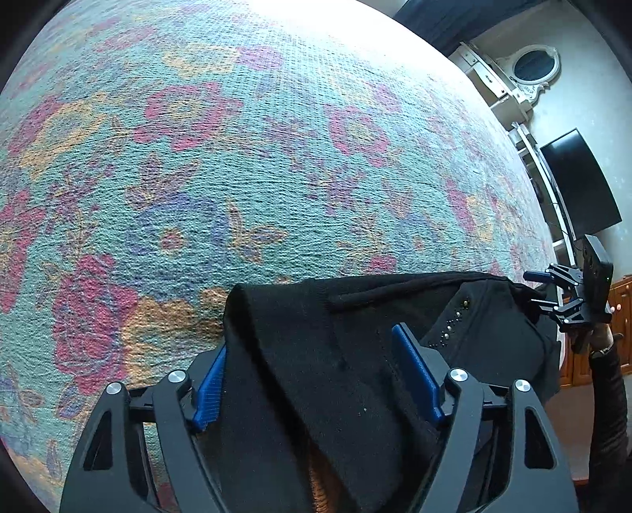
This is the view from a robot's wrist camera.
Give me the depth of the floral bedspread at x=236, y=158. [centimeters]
12.4 cm.
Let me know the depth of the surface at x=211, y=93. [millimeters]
129 mm.
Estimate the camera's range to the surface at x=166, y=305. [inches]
3.5 in.
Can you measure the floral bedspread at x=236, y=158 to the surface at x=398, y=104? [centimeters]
22.9 cm.
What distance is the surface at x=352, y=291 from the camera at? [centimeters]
13.1 cm.
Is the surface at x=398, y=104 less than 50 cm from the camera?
Yes.
